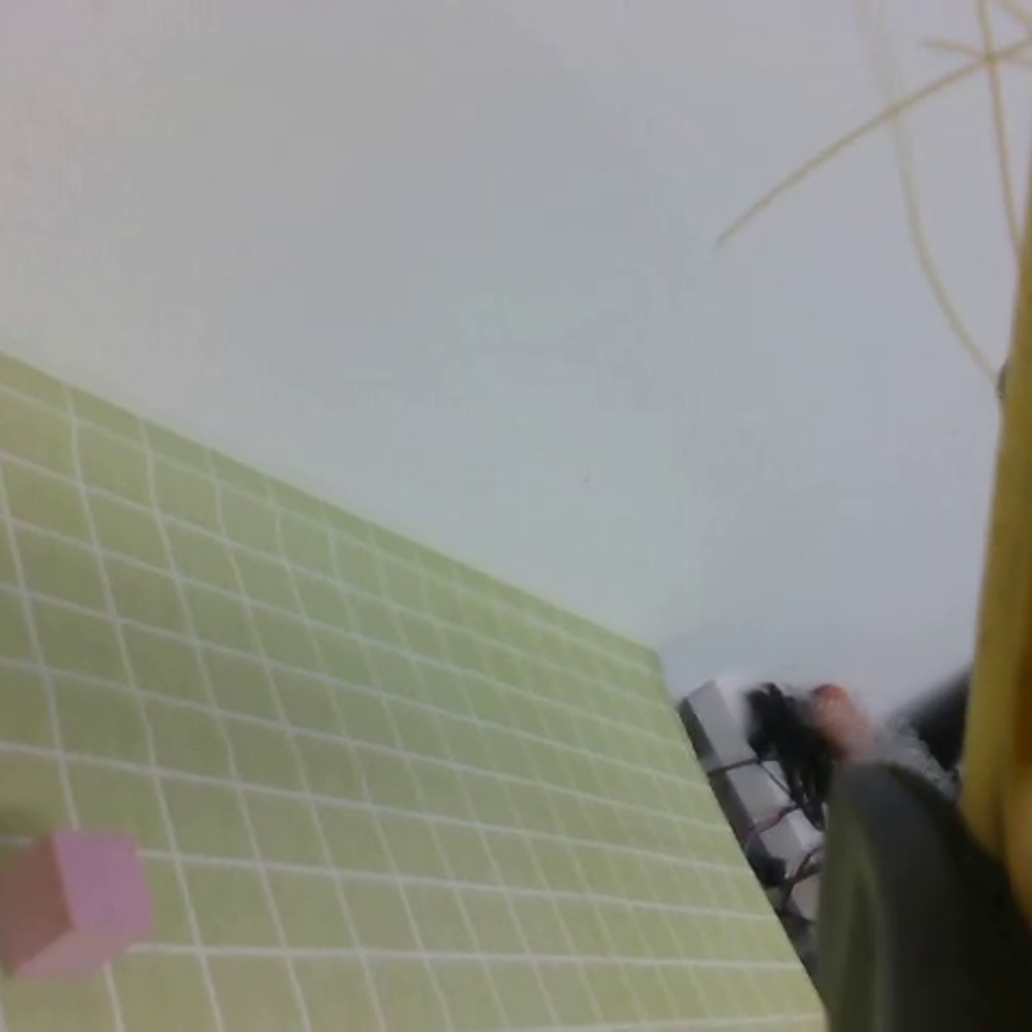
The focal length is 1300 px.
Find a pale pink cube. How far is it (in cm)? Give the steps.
Pixel: (65, 899)
Edge pixels: (52, 833), (83, 974)
Apparent size = sqrt((83 - 52)**2 + (974 - 833)**2) = 144 px
Physical size ~ 5.0 cm
Depth = focal length * physical size / apparent size = 1300 * 5.0 / 144 = 45.1 cm
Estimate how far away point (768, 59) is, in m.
0.622
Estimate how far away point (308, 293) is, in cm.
65.1
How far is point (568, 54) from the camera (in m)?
0.583
